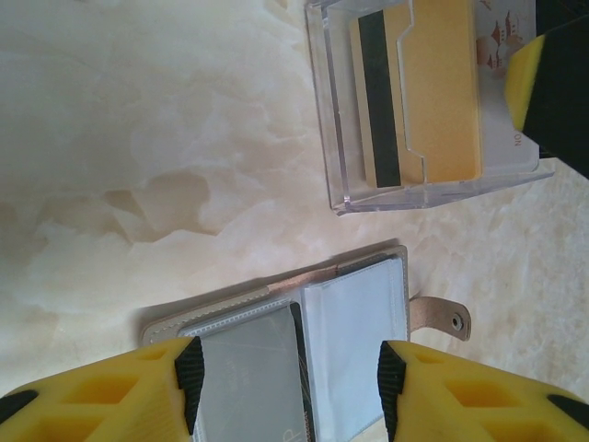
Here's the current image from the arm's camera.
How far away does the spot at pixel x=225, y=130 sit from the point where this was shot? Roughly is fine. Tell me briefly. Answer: Close to 15 cm.
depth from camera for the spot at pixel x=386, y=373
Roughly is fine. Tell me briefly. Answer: Its depth is about 9 cm.
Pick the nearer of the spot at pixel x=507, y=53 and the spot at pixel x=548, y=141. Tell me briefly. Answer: The spot at pixel x=548, y=141, I think.
